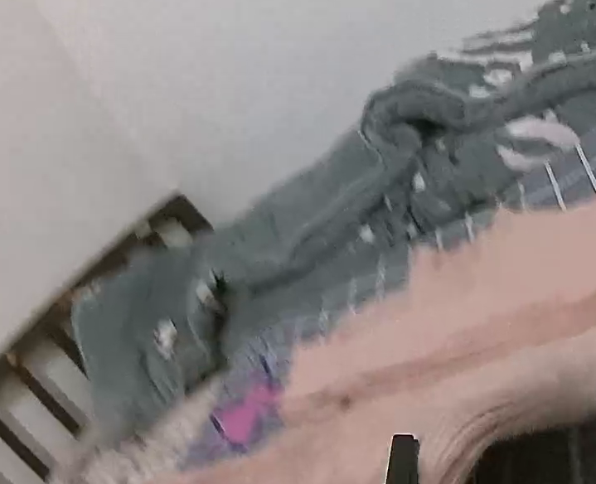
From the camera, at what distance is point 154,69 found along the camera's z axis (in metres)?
1.321

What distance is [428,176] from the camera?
642 millimetres

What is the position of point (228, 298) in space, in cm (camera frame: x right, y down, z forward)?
(-12.0, 9.3, 86.9)

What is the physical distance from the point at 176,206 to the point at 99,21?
608 mm

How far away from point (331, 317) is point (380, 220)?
0.507 feet

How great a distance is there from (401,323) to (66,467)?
89.0 cm

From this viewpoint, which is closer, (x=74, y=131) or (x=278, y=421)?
(x=278, y=421)

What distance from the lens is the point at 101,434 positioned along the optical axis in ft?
3.235

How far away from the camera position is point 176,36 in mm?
1234

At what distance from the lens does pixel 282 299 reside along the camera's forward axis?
0.798 metres

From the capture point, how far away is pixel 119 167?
1435 millimetres

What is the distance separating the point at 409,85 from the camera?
0.648 meters

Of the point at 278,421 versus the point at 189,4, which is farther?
the point at 189,4

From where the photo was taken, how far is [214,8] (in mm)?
1146

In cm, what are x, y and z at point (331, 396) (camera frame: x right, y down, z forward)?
(2.8, 13.8, 44.4)

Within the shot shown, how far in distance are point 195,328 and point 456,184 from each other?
0.508 m

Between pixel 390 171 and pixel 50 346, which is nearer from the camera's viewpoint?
pixel 390 171

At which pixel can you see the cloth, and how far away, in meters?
[462, 321], 0.394 meters
